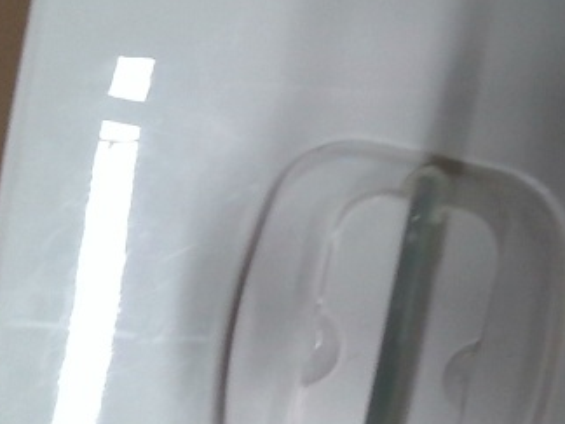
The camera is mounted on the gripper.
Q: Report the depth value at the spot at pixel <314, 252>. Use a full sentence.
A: The camera is separated from the spot at pixel <314, 252> by 24.2 centimetres.
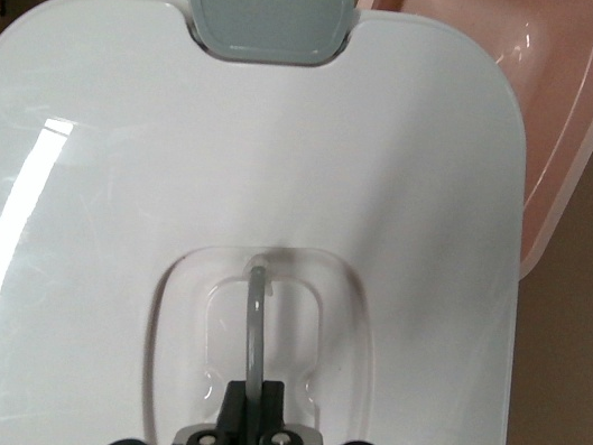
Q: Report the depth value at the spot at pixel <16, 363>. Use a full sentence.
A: The camera is separated from the spot at pixel <16, 363> by 16.5 centimetres.
